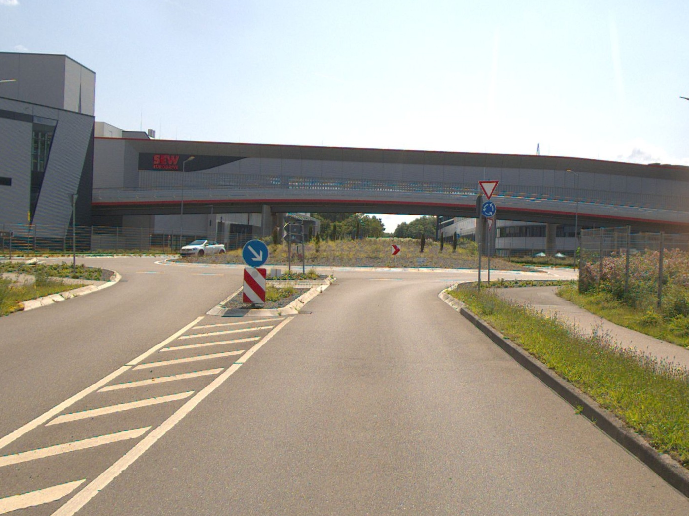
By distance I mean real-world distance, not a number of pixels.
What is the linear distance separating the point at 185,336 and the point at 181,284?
1573 centimetres

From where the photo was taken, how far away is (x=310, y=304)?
2047 cm

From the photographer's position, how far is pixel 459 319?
16664 millimetres

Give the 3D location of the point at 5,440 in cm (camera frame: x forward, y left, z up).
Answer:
(636, 261, -134)

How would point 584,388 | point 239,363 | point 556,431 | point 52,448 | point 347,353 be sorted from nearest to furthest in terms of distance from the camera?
point 52,448
point 556,431
point 584,388
point 239,363
point 347,353

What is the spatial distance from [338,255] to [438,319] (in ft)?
106

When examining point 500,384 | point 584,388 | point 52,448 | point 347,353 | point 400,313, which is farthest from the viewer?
point 400,313

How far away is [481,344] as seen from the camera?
12645 mm

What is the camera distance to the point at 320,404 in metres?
7.72

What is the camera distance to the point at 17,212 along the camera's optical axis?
79407mm

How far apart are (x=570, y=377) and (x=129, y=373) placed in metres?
5.10

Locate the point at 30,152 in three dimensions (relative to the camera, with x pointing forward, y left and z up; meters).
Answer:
(80.34, 30.70, 9.86)

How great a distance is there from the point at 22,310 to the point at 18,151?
66.6 metres

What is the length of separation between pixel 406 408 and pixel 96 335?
7.60 m

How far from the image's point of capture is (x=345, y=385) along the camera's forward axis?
877 centimetres

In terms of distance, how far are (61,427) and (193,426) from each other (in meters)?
1.11

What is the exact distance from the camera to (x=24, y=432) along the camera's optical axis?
661 centimetres

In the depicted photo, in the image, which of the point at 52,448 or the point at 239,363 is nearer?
the point at 52,448

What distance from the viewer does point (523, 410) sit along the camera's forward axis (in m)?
7.58

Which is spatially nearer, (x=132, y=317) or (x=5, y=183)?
(x=132, y=317)

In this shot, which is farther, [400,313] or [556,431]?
[400,313]

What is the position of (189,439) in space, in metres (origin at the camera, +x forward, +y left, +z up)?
(6.38, 1.21, -1.36)

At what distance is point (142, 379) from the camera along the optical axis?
9.12 meters
